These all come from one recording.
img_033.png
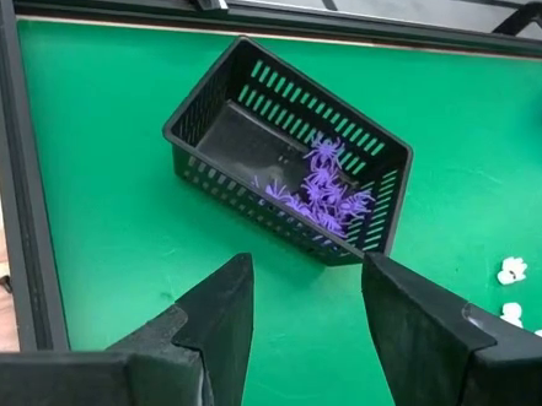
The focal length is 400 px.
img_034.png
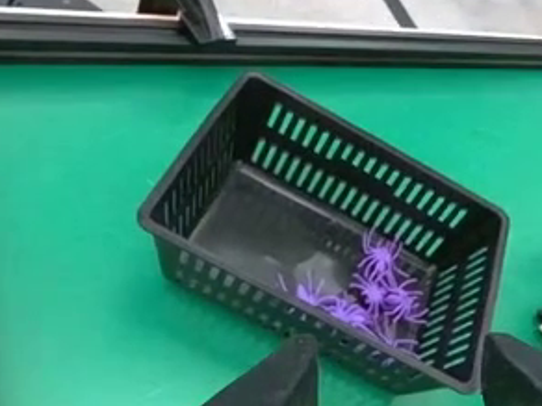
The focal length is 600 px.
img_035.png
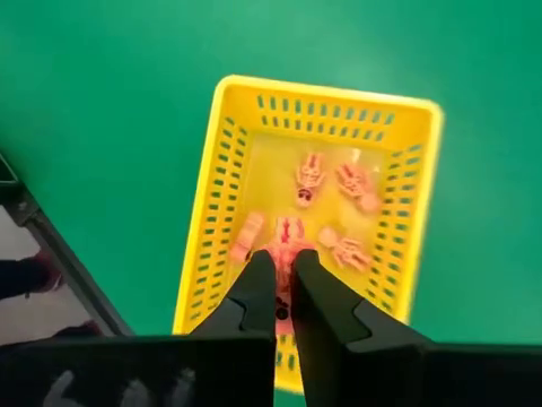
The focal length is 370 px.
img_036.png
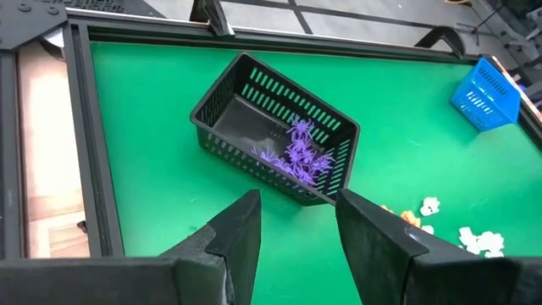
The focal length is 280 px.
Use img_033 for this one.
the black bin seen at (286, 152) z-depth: 313 millimetres
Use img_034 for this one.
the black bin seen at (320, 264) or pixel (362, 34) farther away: Pixel (362, 34)
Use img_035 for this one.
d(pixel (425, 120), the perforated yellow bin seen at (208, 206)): 115 millimetres
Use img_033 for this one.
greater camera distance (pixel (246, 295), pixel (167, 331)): Pixel (246, 295)
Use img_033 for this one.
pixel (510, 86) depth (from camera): 549 millimetres
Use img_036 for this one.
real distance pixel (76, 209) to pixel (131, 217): 37 millimetres
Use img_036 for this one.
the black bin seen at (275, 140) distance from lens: 313 millimetres
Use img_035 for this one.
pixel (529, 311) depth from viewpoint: 213 millimetres
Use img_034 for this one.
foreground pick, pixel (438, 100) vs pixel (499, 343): Pixel (499, 343)
